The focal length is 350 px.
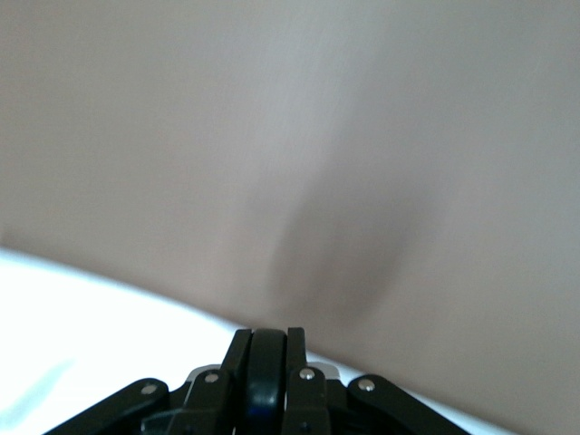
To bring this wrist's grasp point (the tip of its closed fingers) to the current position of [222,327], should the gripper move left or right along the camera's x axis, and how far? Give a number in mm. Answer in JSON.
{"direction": "left", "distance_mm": 46}

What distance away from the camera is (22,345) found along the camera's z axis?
0.293m

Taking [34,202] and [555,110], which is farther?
[34,202]

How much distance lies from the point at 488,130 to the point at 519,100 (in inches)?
1.17

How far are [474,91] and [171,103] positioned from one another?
0.728 ft

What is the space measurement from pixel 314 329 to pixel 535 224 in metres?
0.187

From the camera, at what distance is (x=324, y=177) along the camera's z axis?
0.868ft

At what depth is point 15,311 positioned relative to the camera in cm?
28.8

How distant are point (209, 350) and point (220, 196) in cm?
12.7

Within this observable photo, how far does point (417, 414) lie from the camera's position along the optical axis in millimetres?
95

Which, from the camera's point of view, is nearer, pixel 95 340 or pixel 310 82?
pixel 310 82

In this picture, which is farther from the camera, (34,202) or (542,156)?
(34,202)

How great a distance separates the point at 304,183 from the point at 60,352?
0.249 metres

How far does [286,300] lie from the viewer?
0.281 metres

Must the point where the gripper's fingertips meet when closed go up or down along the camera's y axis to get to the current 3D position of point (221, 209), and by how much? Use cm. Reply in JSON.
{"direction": "up", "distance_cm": 6.7}

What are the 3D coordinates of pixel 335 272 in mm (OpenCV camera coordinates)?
(34, 42, 275)

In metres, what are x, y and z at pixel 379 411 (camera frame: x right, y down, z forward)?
(0.024, 0.054, 0.097)

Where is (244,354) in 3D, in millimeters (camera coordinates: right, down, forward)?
(-19, 53, 137)

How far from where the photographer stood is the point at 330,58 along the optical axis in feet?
0.826

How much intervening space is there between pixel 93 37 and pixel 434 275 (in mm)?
315

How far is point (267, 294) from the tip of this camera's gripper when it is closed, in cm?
11.7

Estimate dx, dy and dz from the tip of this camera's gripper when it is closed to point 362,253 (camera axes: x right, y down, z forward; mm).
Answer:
(66, -33, 108)

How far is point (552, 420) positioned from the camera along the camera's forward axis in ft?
0.934

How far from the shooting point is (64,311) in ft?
0.942

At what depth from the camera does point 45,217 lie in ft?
0.923
